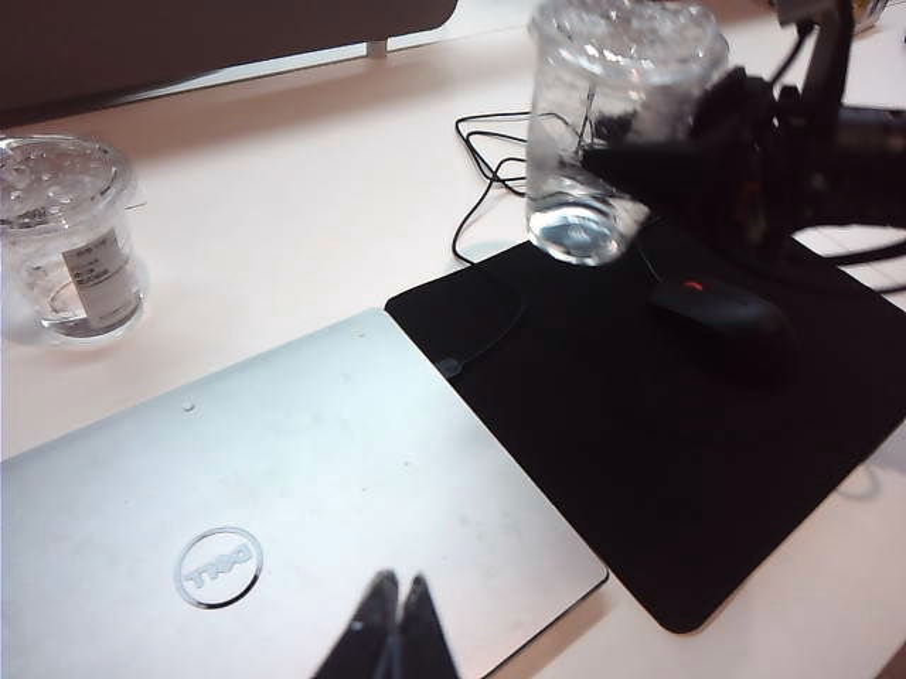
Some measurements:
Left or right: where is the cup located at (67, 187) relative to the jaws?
Left.

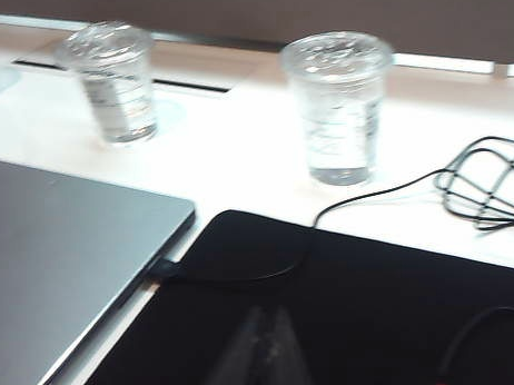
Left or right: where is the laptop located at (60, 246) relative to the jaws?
Left.

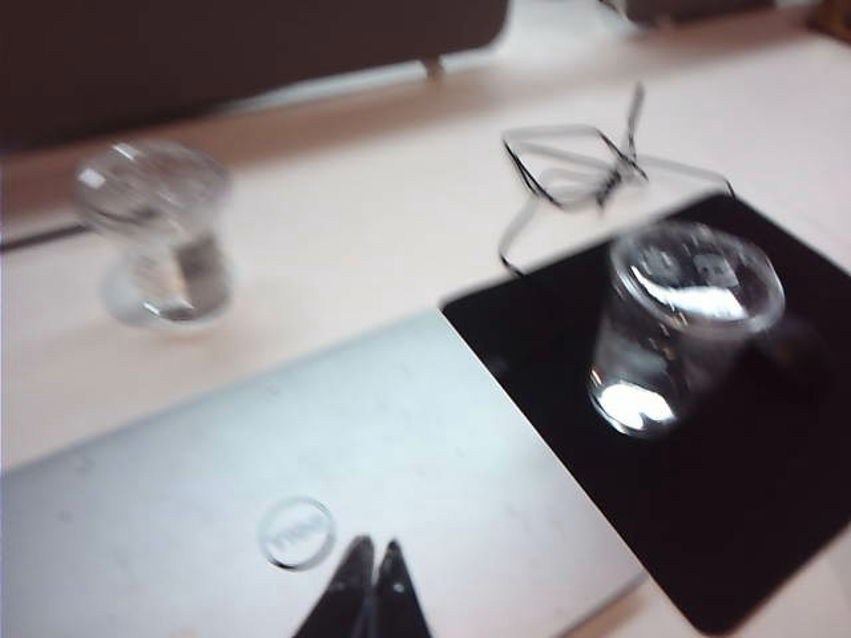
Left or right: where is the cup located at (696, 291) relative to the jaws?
Right.

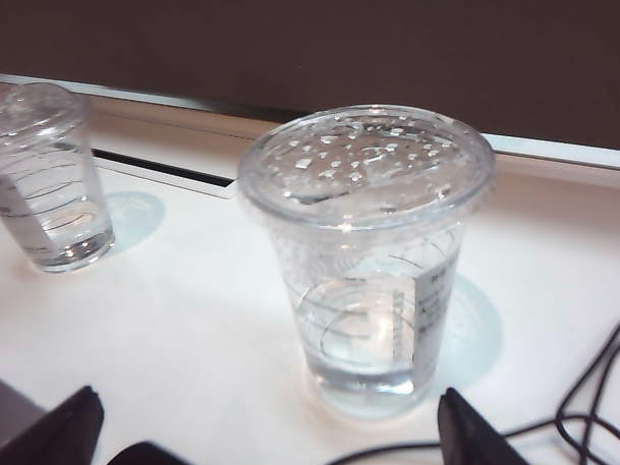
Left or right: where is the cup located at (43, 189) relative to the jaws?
Left.

